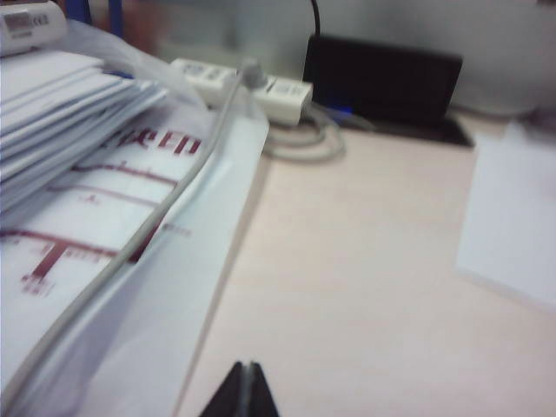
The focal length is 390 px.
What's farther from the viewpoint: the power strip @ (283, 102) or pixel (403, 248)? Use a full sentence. Between the power strip @ (283, 102) and pixel (403, 248), the one lying at greater depth is the power strip @ (283, 102).
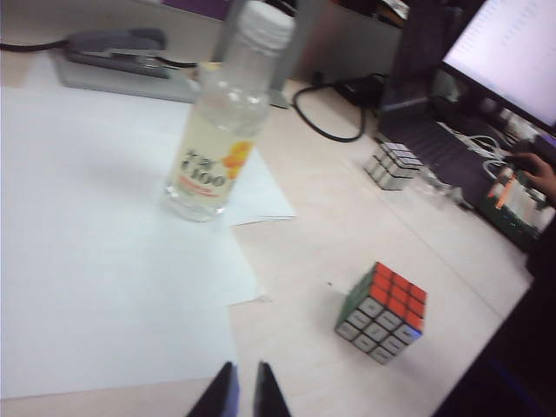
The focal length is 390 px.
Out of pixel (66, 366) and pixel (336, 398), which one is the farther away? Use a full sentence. Between pixel (66, 366) and pixel (336, 398), the more distant from the lens is pixel (336, 398).
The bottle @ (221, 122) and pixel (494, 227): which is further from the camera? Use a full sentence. Of the bottle @ (221, 122) and pixel (494, 227), the one with the larger depth is pixel (494, 227).
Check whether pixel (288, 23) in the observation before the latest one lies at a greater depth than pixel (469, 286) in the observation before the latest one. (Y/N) Y
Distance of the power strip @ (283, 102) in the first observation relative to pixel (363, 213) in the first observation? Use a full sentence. The Euclidean distance from pixel (363, 213) in the first observation to the power strip @ (283, 102) in the first observation measures 0.184 meters.
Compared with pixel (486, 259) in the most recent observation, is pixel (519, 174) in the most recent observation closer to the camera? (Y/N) N
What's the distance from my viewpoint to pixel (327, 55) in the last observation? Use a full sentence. The distance from the camera to pixel (327, 55) in the last observation is 0.867 meters.
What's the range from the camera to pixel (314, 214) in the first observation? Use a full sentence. The range from the camera to pixel (314, 214) in the first observation is 0.369 meters.
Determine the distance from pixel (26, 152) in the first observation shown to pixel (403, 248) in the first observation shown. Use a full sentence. A string stretched from pixel (26, 152) in the first observation shown to pixel (403, 248) in the first observation shown would measure 0.302 meters.
